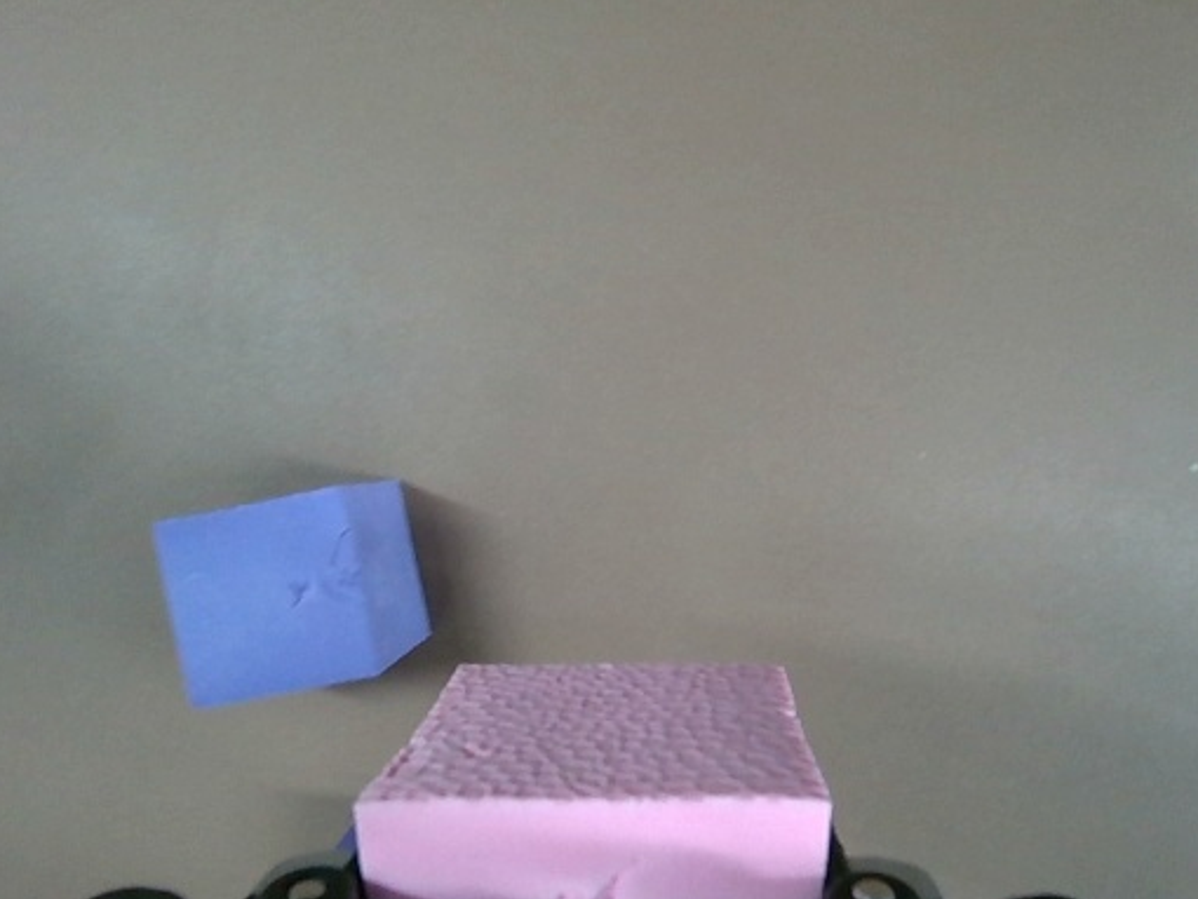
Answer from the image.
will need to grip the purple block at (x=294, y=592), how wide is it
About 8.1 cm.
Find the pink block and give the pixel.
(x=590, y=794)
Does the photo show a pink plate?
Nope
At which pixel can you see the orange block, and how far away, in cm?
There isn't an orange block in this view.
